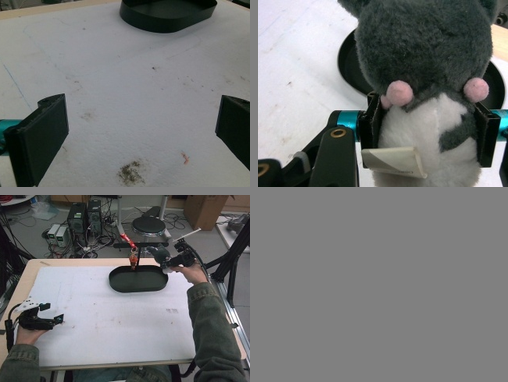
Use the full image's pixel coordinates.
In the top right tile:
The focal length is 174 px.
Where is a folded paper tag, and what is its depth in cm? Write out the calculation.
Position in the image: (393, 162)
Edge pixels: (362, 155), (421, 163)
Size in the image = sqrt((421 - 362)**2 + (163 - 155)**2) = 60 px
Actual size ~ 2.5 cm
Depth = focal length * actual size / size in the image = 174 * 2.5 / 60 = 7.2 cm
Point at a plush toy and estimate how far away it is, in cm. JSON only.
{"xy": [425, 72], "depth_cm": 7.2}
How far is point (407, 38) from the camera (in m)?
0.067
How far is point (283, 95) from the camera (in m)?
0.340
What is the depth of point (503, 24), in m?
1.090
